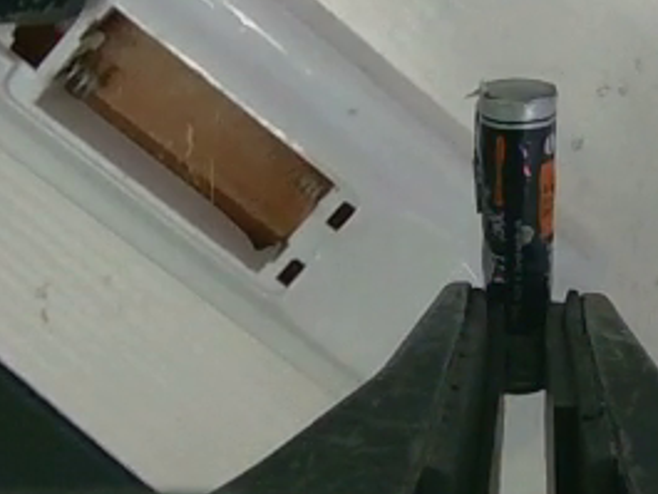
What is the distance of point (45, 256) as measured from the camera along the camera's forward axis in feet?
0.718

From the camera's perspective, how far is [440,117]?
0.646 ft

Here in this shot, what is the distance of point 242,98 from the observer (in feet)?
0.642

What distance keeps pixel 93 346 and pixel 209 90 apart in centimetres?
6.0

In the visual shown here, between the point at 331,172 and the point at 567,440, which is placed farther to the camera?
the point at 331,172

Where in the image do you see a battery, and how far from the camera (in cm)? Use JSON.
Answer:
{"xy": [517, 175], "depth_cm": 13.2}

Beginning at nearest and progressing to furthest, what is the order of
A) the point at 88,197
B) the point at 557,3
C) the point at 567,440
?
the point at 567,440
the point at 557,3
the point at 88,197

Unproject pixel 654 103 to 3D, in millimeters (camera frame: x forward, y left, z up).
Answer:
(190, -59, 26)

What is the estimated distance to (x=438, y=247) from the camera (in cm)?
19.0

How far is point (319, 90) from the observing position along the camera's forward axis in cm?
19.5

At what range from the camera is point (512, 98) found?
13.1 centimetres

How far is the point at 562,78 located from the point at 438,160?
0.089 ft

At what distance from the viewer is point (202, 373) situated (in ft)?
0.731

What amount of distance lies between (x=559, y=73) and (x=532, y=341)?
67 millimetres

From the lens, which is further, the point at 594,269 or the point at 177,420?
the point at 177,420

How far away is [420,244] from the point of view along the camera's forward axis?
0.621 ft

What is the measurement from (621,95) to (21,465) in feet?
0.464

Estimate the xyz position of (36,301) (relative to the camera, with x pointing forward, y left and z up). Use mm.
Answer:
(222, 55, -10)
